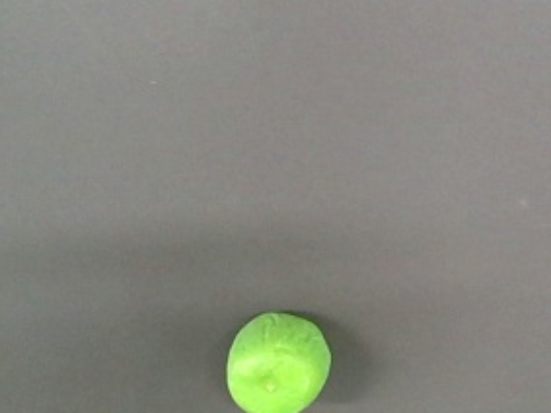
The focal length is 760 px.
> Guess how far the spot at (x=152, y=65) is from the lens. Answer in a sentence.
The picture puts the spot at (x=152, y=65) at a depth of 57.5 cm.
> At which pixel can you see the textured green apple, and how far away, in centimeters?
(x=281, y=367), 55.3 cm
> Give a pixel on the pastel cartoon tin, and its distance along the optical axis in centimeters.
I can't tell, because I don't see any pastel cartoon tin.
